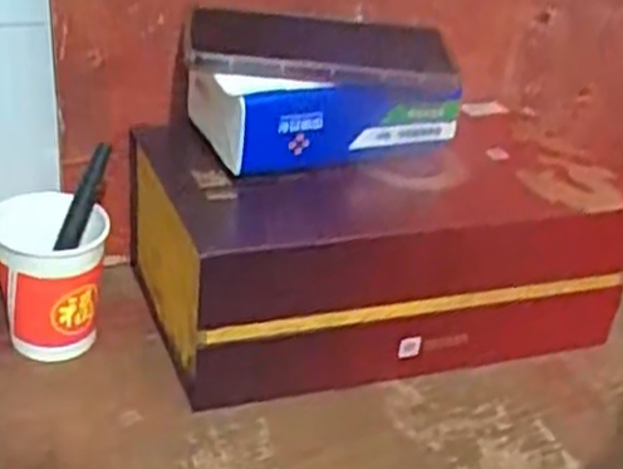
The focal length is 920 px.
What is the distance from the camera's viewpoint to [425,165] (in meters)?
0.615

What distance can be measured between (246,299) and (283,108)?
0.119 m

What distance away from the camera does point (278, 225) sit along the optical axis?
0.595 metres

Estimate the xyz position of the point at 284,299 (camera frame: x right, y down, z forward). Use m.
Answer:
(-0.015, 0.037, 0.517)

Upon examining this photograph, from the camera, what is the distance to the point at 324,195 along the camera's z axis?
594 millimetres

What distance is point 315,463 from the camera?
1.662ft

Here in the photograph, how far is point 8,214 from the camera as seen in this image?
564mm

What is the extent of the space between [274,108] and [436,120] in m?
0.115

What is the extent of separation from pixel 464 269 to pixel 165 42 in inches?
10.22

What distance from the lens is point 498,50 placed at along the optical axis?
2.306 feet

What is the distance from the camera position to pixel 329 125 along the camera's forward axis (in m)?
0.566

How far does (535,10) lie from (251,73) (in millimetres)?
272

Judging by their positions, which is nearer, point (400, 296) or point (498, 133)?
point (400, 296)

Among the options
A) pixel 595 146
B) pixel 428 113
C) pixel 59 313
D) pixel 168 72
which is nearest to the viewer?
pixel 59 313

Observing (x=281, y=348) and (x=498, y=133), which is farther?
(x=498, y=133)

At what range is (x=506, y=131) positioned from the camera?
2.173ft

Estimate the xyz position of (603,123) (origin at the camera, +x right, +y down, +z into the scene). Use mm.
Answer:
(244, -92, 786)

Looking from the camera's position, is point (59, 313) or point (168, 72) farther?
point (168, 72)

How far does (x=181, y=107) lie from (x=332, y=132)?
11.5 centimetres

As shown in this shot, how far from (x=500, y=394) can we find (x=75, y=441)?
0.871ft

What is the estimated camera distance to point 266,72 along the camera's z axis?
0.545m

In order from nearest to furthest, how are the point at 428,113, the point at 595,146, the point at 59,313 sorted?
the point at 59,313, the point at 428,113, the point at 595,146

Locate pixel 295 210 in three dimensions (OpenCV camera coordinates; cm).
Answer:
(-1.0, -1.5, 59.3)
